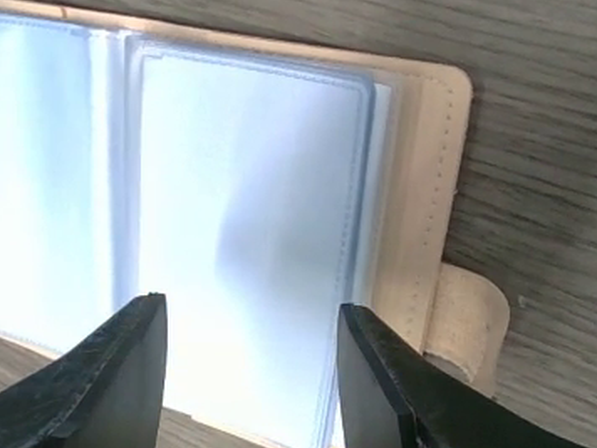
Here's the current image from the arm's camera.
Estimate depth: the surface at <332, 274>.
It's about 162 mm away.

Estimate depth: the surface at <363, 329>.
It's about 125 mm away.

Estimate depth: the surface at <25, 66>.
It's about 181 mm away.

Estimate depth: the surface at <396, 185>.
It's about 154 mm away.

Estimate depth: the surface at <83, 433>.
It's about 82 mm away.

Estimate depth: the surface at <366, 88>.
It's about 145 mm away.

